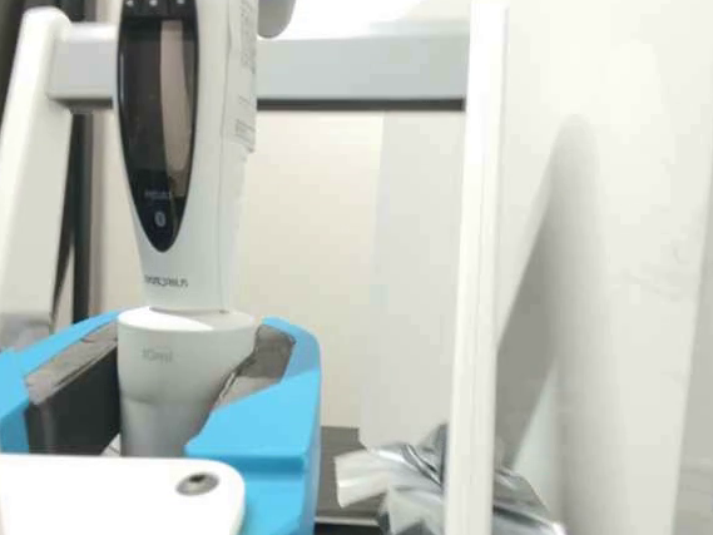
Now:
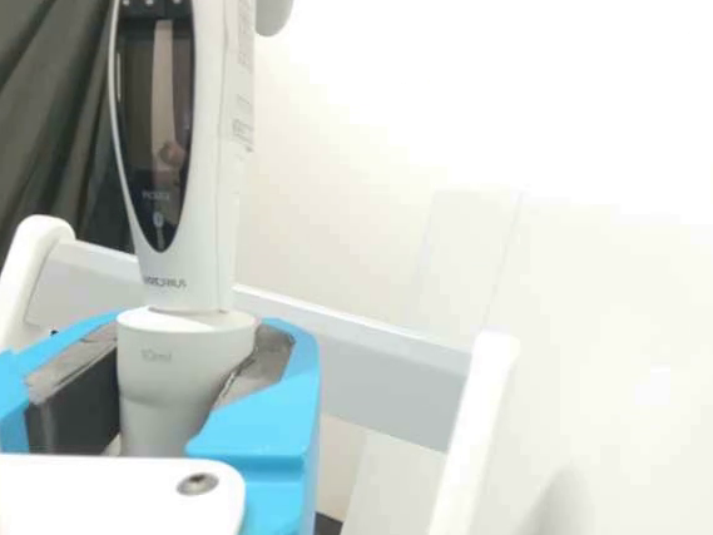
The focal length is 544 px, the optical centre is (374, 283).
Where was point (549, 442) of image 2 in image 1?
[543, 126]
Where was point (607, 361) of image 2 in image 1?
[579, 23]
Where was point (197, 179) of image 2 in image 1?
moved
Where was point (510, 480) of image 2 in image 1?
[515, 185]
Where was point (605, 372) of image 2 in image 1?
[579, 32]
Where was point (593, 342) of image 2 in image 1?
[564, 20]
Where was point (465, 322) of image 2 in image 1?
hidden
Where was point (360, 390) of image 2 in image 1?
[377, 70]
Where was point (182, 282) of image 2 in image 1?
moved
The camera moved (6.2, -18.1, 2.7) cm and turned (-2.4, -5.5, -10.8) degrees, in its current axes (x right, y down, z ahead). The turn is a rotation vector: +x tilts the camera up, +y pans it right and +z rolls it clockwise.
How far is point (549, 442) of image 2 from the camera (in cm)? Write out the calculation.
Match in image 1: (543, 126)
Lens distortion: small
With the camera's turn undone = (543, 126) rotated by (2.4, 5.5, 10.8) degrees = (635, 136)
Shift in y = 136 − 442 = -306 px
Pixels from centre = 136 − 283 = -147 px
Depth = (focal length × move down − pixels from centre × move ahead) ÷ shift = (544 × (-18.1) − (-147) × 2.7) ÷ (-306) = (-9846.4 − (-396.9)) ÷ (-306) = -9449.5 ÷ (-306) = 30.9 cm
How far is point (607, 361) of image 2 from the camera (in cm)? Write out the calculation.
Match in image 1: (579, 23)
Lens distortion: small
With the camera's turn undone = (579, 23) rotated by (2.4, 5.5, 10.8) degrees = (697, 33)
Shift in y = 33 − 361 = -328 px
Pixels from centre = 33 − 283 = -250 px
Depth = (focal length × move down − pixels from centre × move ahead) ÷ shift = (544 × (-18.1) − (-250) × 2.7) ÷ (-328) = (-9846.4 − (-675)) ÷ (-328) = -9171.4 ÷ (-328) = 28.0 cm
